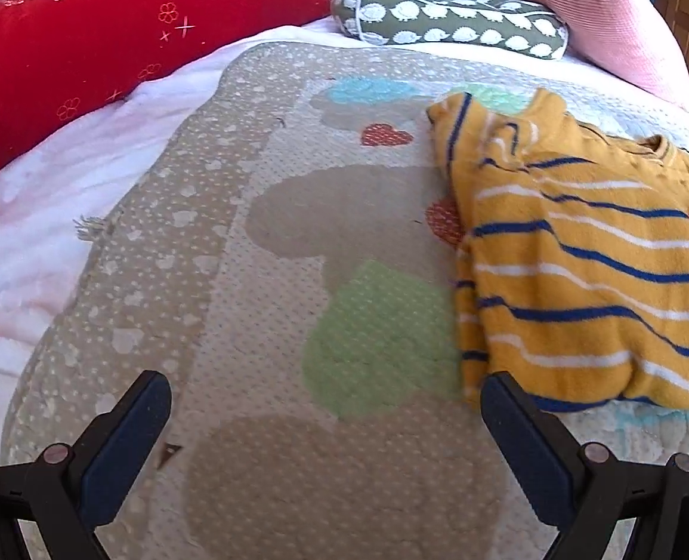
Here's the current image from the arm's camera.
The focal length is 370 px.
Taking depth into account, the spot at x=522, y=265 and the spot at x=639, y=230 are 9 centimetres apart.
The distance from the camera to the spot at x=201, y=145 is 28 centimetres.
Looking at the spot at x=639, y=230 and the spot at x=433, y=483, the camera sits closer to the spot at x=433, y=483.
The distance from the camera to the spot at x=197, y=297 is 18 centimetres.
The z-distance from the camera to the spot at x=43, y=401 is 13 centimetres.
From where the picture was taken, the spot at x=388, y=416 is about 15 centimetres away.
